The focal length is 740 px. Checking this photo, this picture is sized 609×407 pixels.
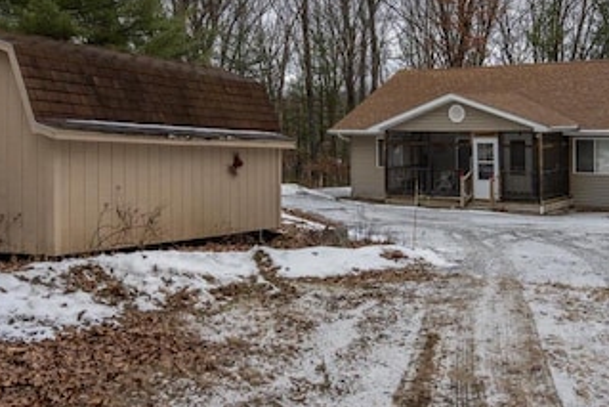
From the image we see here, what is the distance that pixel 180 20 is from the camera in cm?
2010

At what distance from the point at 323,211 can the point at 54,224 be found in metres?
11.7

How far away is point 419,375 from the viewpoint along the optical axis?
564 centimetres

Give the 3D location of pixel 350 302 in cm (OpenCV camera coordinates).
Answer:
(51, 107, 813)

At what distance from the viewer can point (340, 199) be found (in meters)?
24.6

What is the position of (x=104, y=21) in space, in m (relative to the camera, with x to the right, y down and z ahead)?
(-4.96, -4.53, 18.63)

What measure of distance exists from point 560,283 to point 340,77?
28.6m

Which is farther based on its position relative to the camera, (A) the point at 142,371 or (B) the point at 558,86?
(B) the point at 558,86

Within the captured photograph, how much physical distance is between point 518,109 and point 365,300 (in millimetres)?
13912

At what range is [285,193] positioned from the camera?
2567cm

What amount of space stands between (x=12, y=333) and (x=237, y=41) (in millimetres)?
28813

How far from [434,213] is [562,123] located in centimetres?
457

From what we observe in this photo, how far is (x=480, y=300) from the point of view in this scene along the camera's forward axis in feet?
27.1

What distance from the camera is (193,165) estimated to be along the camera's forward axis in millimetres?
11013

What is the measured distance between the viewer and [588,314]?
7.50m

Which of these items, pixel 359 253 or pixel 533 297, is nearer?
pixel 533 297

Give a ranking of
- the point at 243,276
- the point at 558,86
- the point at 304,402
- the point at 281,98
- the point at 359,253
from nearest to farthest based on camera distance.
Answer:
the point at 304,402 < the point at 243,276 < the point at 359,253 < the point at 558,86 < the point at 281,98

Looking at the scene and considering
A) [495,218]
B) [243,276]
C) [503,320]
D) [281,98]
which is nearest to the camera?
[503,320]

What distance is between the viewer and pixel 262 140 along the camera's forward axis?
12.1m

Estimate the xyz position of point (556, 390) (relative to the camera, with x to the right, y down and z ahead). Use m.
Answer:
(1.78, 1.32, 5.18)

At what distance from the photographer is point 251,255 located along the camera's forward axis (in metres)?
9.60

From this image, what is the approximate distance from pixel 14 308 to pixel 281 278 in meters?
3.32

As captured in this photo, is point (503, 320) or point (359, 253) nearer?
point (503, 320)
